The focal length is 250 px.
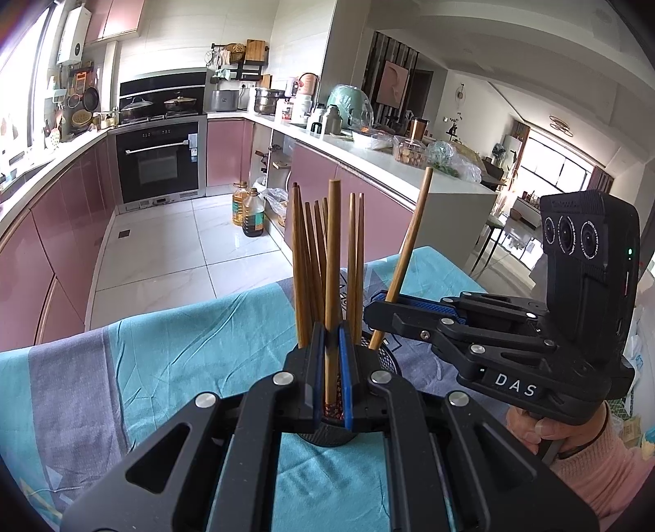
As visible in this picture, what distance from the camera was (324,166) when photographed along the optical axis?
3.300 ft

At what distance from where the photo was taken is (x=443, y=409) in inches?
2.62

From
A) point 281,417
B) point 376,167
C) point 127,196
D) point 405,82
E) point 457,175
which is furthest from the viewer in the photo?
point 405,82

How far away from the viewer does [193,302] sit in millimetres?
1171

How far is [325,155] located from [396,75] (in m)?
2.982

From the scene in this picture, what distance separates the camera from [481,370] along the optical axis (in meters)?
0.094

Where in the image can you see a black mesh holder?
[387, 360]

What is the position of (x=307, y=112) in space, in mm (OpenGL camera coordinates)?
(-146, 1002, -1442)

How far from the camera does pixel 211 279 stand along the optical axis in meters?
1.328

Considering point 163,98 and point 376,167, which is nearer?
point 376,167

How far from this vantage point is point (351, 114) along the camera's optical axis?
1.360 m

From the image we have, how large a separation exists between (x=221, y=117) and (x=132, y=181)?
3.070 ft

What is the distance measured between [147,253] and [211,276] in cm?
55.3

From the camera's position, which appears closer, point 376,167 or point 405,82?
point 376,167

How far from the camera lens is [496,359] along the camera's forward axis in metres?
0.092

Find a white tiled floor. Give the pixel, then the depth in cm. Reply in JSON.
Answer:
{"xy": [172, 246], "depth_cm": 147.4}

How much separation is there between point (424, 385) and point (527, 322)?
7.33 inches

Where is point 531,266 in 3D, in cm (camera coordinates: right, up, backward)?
(300.9, -2.6, -287.6)

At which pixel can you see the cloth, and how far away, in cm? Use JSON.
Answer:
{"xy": [164, 360], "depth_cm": 23.2}

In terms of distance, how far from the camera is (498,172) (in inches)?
81.11
